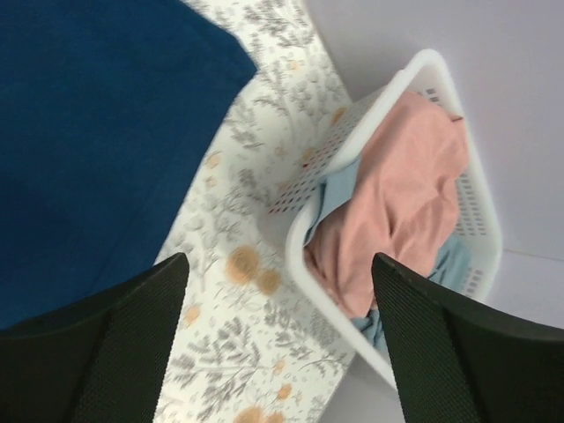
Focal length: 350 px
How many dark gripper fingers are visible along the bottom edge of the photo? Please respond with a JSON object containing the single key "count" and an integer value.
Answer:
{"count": 2}
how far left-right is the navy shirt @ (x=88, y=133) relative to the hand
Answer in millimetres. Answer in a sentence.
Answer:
The arm's lateral step to align the jaws with the navy shirt @ (x=88, y=133) is 138 millimeters to the left.
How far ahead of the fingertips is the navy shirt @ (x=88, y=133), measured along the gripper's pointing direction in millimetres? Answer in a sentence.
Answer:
The axial distance from the jaws to the navy shirt @ (x=88, y=133) is 121 millimeters.
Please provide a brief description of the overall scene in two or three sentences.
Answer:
A white basket holding pink and greyish-blue fabric stands on the right side of the view. A dark navy piece of fabric lies on the left, on a pale surface with a floral pattern. Parts of a dark gripper are visible at the bottom of the photo.
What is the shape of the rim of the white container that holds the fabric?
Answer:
The rim is elongated with rounded ends.
